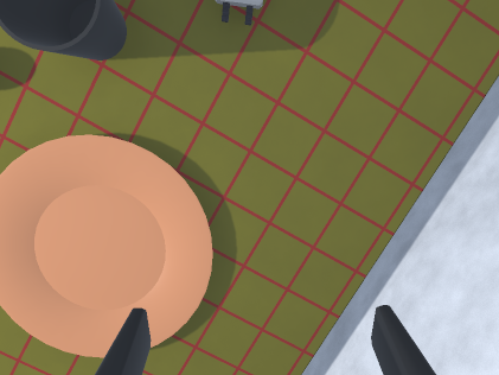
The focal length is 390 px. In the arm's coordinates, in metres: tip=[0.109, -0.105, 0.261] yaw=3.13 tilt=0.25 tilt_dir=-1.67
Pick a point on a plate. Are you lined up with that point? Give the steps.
Plate: pixel (94, 242)
Spot straight below the gripper: (247, 193)
Offset right in the image ≈ -0.161 m
Offset up in the image ≈ -0.049 m
Image right, in the arm's axes = (cos(yaw), sin(yaw)) = (cos(3.13), sin(3.13)) = (-1.000, 0.012)
Image up, in the arm's axes = (-sin(yaw), cos(yaw)) = (-0.012, -1.000)
Move = offset right · image right + offset up · image up = -0.161 · (-1.000, 0.012) + (-0.049) · (-0.012, -1.000) = (0.162, 0.047) m
Goal = tip + move = (0.109, -0.105) + (0.162, 0.047) = (0.271, -0.058) m
Distance to move = √(0.162² + 0.047²) = 0.169 m
Lined up (within 0.02 m)? 0.169 ≥ 0.02, so no
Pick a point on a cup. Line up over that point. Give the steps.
Cup: pixel (61, 18)
Spot straight below the gripper: (247, 193)
Offset right in the image ≈ -0.166 m
Offset up in the image ≈ 0.165 m
Image right, in the arm's axes = (cos(yaw), sin(yaw)) = (cos(3.13), sin(3.13)) = (-1.000, 0.012)
Image up, in the arm's axes = (-sin(yaw), cos(yaw)) = (-0.012, -1.000)
Move = offset right · image right + offset up · image up = -0.166 · (-1.000, 0.012) + 0.165 · (-0.012, -1.000) = (0.164, -0.167) m
Goal = tip + move = (0.109, -0.105) + (0.164, -0.167) = (0.273, -0.272) m
Distance to move = √(0.164² + (-0.167)²) = 0.234 m
Already lined up (within 0.02 m)? 0.234 ≥ 0.02, so no
